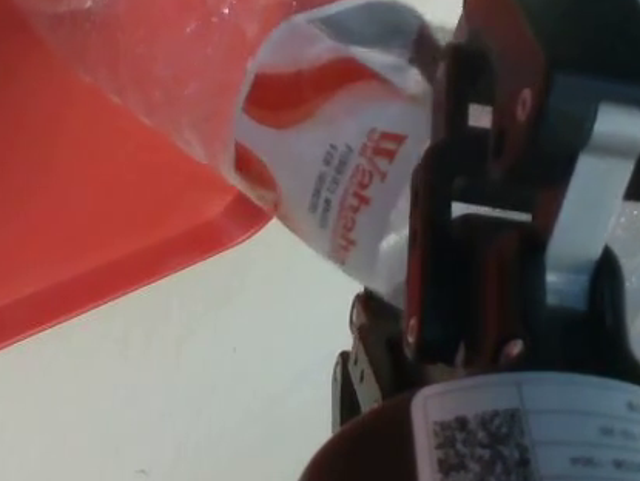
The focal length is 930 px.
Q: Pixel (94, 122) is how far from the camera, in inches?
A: 13.8 in
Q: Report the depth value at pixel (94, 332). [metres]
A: 0.433 m
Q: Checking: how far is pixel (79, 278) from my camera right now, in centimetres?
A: 39.1 cm
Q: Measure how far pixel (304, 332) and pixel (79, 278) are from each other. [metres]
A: 0.242 m
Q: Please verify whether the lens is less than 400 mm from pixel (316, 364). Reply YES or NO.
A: NO
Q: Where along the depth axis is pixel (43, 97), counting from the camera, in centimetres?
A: 32.7 cm
